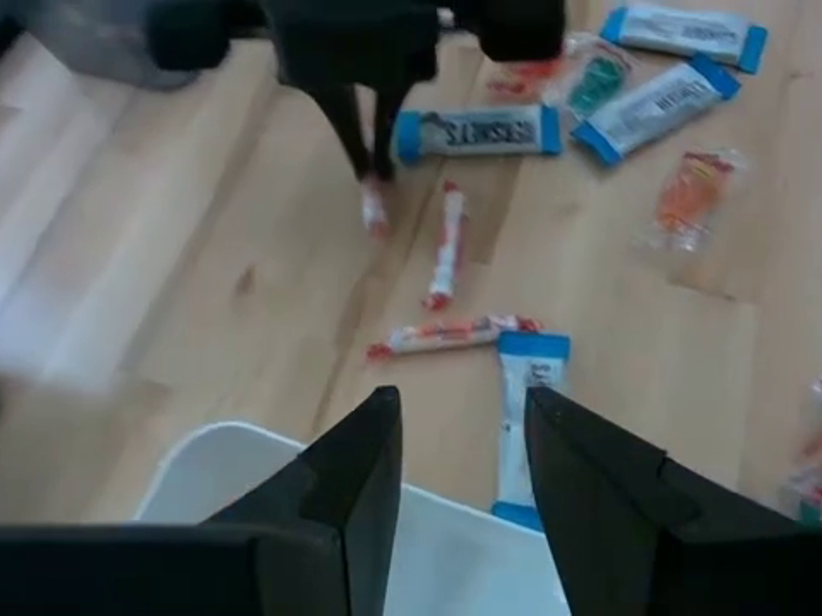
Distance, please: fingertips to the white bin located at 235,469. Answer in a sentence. Measured at the fingertips, my distance to the white bin located at 235,469 is 0.129 m.
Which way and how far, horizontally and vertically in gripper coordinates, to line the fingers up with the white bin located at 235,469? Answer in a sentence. The in-plane displacement from the gripper axis to the white bin located at 235,469 amounts to 0.077 m to the left and 0.070 m down.
